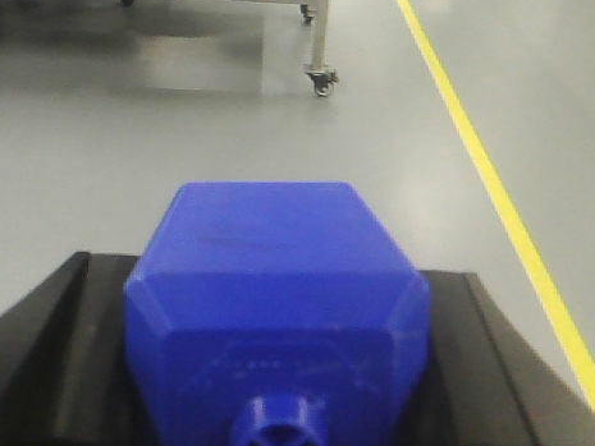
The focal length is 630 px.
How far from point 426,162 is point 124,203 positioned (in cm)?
89.9

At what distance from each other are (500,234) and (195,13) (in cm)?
165.4

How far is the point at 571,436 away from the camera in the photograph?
7.7cm

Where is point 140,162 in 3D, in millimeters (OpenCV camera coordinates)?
(-452, -172, 1786)

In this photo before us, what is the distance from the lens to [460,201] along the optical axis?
179.5 centimetres

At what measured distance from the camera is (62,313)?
0.094 metres

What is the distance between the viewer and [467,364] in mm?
90

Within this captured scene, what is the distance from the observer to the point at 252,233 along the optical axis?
10.6 centimetres

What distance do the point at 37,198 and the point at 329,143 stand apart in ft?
2.846

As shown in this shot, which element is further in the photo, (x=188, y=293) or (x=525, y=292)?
(x=525, y=292)

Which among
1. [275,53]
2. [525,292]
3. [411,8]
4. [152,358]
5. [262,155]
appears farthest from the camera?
[411,8]

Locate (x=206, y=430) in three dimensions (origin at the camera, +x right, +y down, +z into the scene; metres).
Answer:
(-0.012, 0.028, 0.087)

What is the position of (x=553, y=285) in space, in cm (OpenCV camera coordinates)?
(60.6, 14.6, 156.6)

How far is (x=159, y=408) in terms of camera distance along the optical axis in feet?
0.283

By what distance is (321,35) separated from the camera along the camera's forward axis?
2.074m

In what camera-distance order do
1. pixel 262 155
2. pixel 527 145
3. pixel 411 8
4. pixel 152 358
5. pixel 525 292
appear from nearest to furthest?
pixel 152 358 < pixel 525 292 < pixel 262 155 < pixel 527 145 < pixel 411 8

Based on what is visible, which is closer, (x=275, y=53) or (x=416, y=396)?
(x=416, y=396)

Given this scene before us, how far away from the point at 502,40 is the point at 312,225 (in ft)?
9.367

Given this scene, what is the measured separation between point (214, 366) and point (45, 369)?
0.076ft

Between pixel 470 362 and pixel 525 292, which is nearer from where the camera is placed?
pixel 470 362

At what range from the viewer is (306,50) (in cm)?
246.1

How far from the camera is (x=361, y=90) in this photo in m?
2.253

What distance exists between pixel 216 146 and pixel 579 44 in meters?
1.758
